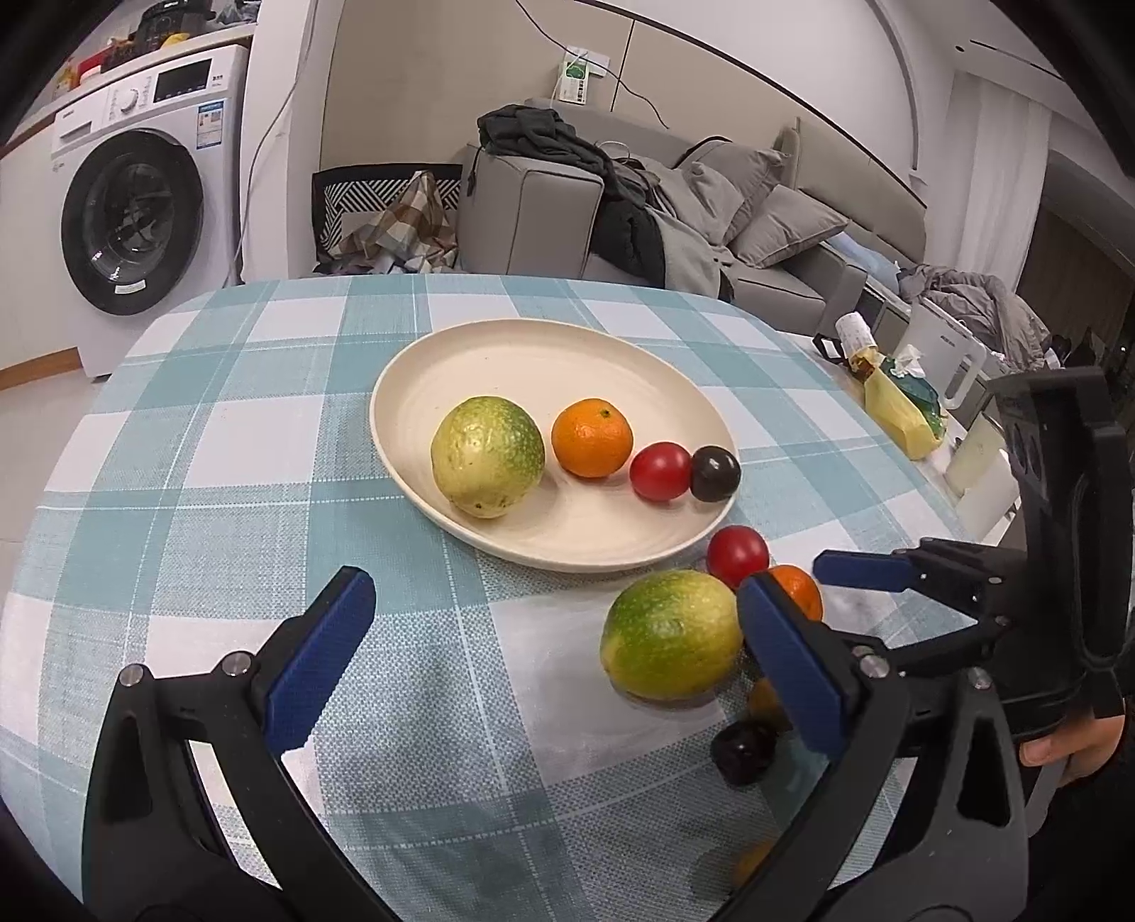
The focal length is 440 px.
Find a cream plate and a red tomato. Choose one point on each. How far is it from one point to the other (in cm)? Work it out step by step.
Cream plate: pixel (573, 526), depth ≈ 19.8 cm
Red tomato: pixel (660, 469), depth ≈ 20.1 cm
Offset in the image plane ≈ 4.8 cm
Depth offset = 20.1 - 19.8 = 0.3 cm
Total distance = sqrt(offset in the image plane^2 + depth offset^2) = sqrt(4.8^2 + 0.3^2) = 4.8 cm
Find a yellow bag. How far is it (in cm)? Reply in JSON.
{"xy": [884, 401], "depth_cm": 52.9}
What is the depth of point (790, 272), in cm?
141.7
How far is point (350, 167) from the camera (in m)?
1.117
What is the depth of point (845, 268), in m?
1.215
